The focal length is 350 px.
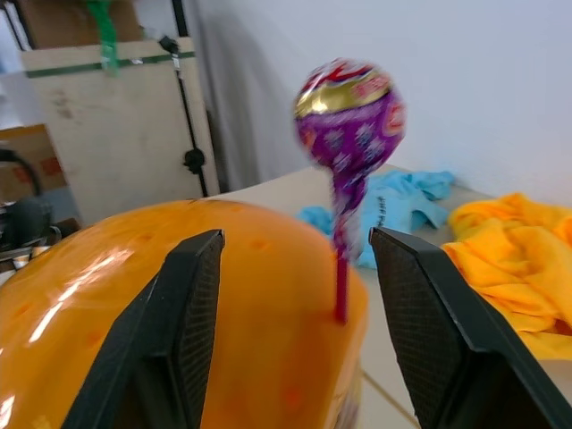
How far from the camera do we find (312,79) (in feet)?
0.31

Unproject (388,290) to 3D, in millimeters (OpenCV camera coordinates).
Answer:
(30, 22, 99)

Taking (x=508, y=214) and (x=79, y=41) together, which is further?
(x=79, y=41)

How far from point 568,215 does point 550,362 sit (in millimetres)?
189

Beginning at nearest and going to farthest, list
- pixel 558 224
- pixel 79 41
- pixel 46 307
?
pixel 46 307 < pixel 558 224 < pixel 79 41

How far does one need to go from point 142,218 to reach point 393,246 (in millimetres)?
127

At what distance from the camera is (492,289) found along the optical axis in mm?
324

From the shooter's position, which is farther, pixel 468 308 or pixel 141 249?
pixel 141 249

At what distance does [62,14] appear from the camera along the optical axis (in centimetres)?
88.4

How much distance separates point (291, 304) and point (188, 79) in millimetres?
1112

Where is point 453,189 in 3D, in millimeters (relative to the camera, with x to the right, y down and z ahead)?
(309, -42, 625)

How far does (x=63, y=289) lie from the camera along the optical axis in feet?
0.44

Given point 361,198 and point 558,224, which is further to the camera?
point 558,224

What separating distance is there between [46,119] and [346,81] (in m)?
1.06

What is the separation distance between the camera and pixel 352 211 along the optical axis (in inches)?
3.80

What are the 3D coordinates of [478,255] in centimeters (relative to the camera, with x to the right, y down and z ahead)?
(20.9, 4.4, 36.8)

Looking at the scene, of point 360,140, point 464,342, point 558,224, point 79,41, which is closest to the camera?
point 464,342

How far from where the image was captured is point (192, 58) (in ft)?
3.54

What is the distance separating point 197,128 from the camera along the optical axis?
3.817 ft

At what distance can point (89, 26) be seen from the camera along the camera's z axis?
92.4cm

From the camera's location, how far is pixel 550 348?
298mm

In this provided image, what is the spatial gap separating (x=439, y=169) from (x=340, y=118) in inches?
25.03
